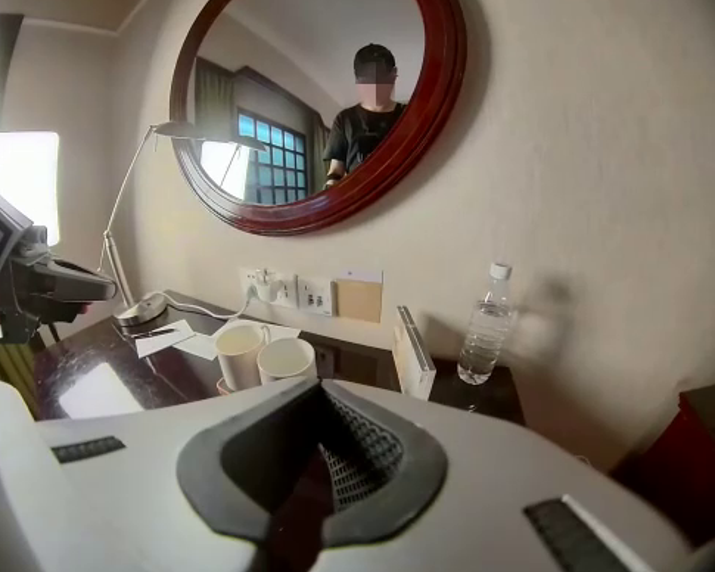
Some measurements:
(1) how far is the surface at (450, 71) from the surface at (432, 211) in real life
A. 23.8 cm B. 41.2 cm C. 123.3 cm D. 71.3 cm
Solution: A. 23.8 cm
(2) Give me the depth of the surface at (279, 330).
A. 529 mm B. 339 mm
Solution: A. 529 mm
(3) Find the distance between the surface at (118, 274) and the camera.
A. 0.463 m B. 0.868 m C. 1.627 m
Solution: A. 0.463 m
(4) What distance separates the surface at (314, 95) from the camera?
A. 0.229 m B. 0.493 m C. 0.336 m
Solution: C. 0.336 m
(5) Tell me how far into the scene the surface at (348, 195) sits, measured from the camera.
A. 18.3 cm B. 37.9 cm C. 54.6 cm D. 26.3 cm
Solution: B. 37.9 cm
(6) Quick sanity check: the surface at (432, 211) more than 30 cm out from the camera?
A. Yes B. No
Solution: A. Yes
